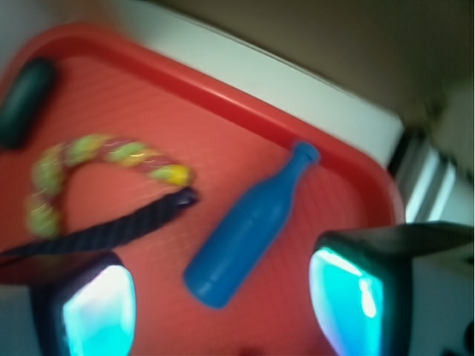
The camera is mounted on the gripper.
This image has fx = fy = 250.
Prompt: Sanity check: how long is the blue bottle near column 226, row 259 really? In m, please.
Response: Looks like 0.110m.

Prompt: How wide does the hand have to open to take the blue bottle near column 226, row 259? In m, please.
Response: 0.030m, roughly.

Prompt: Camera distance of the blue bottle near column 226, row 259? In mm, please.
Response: Approximately 134mm.

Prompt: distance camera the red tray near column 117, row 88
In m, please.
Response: Its depth is about 0.160m.

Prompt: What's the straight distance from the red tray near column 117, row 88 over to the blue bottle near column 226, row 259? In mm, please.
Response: Somewhere around 130mm.

